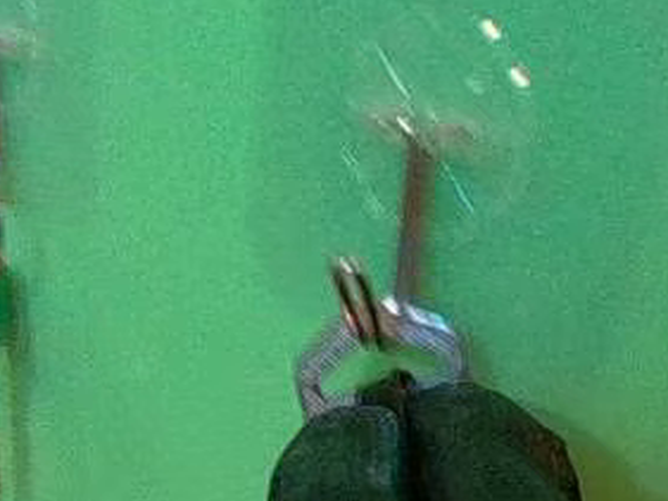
Operator: how far away is point (x=300, y=51) from the camera in this shot
Tell me briefly.
Robot: By my estimate, point (x=300, y=51) is 11.7 cm from the camera.
Operator: How far does point (x=362, y=352) lie from the point of view of this shot? Tell me briefly.
Robot: Along the camera's viewing axis, point (x=362, y=352) is 11.7 cm out.
Operator: camera to point (x=324, y=248) distance pls
Tell me briefly.
Robot: The depth of point (x=324, y=248) is 11.9 cm.
Operator: Which has the larger distance to the camera, point (x=215, y=271) or point (x=421, y=53)? Answer in a sentence.
Robot: Of point (x=215, y=271) and point (x=421, y=53), the more remote from the camera is point (x=215, y=271).
Operator: Range to point (x=448, y=134)? Answer in a sentence.
Robot: The estimated depth of point (x=448, y=134) from the camera is 10.5 cm.
